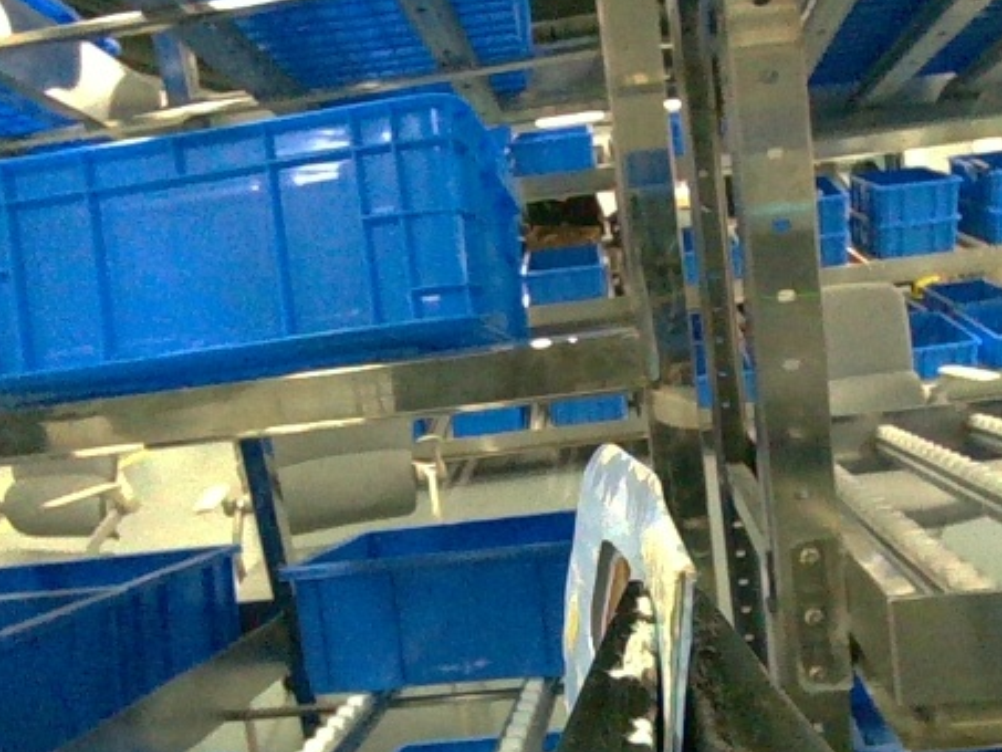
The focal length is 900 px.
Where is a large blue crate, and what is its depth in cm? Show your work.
Pixel: (343, 233)
Edges: (206, 132), (244, 377)
Apparent size = sqrt((244 - 206)**2 + (377 - 132)**2) = 248 px
Physical size ~ 17.4 cm
Distance = focal length * physical size / apparent size = 900 * 17.4 / 248 = 63.1 cm
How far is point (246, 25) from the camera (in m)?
0.925
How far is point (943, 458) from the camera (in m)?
1.097
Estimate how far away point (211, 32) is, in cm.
89.4
